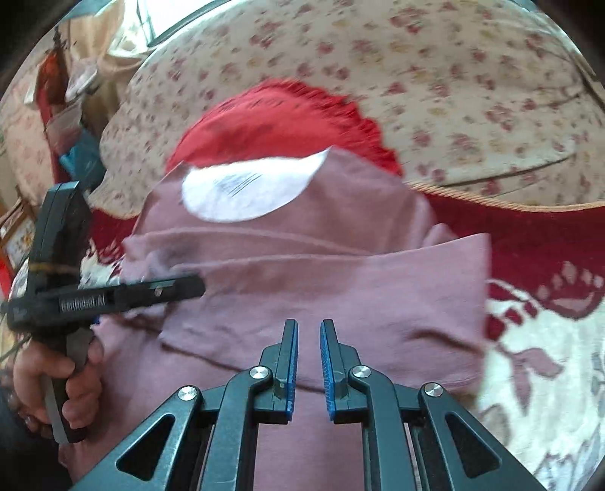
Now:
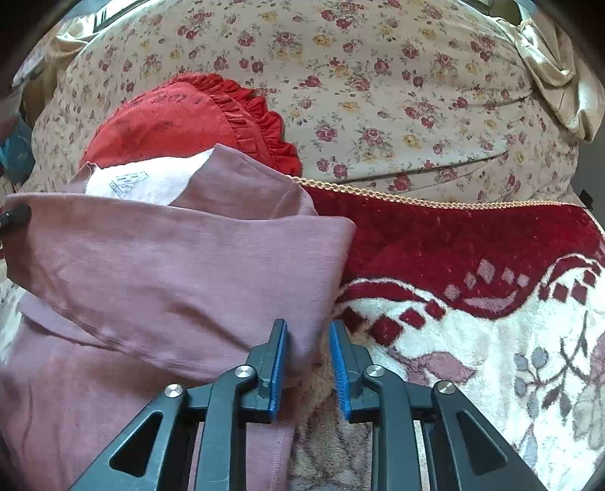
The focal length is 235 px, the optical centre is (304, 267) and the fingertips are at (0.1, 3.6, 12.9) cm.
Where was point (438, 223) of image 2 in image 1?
[528, 226]
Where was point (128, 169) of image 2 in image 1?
[233, 168]
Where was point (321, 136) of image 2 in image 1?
[417, 141]
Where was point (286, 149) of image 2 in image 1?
[389, 154]
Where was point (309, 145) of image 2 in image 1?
[407, 150]
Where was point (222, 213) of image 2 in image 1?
[345, 213]
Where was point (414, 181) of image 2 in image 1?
[503, 185]
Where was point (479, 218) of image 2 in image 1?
[560, 221]
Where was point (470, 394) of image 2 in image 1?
[557, 389]
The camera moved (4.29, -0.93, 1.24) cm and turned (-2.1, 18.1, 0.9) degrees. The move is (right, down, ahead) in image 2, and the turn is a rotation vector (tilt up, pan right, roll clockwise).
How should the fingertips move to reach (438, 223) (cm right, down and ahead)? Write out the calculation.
Same point in image 1: (528, 226)
Lens distortion: too large to triangulate
Depth ≈ 23.4 cm
Right of the camera ≈ 15.4 cm
Down from the camera ≈ -5.0 cm
From the fingertips = (right, down, depth) − fingertips = (15.4, -5.0, 23.4) − (0.1, 3.6, 12.9) = (15.3, -8.6, 10.5) cm
If I closed now, would that point be between the fingertips? no
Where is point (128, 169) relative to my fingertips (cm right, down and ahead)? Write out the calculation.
Same point in image 1: (233, 168)
Lens distortion: too large to triangulate
Depth ≈ 18.5 cm
Right of the camera ≈ -19.2 cm
Down from the camera ≈ -10.8 cm
From the fingertips = (right, down, depth) − fingertips = (-19.2, -10.8, 18.5) − (0.1, 3.6, 12.9) = (-19.3, -14.4, 5.6) cm
If I closed now, would that point be between the fingertips? no
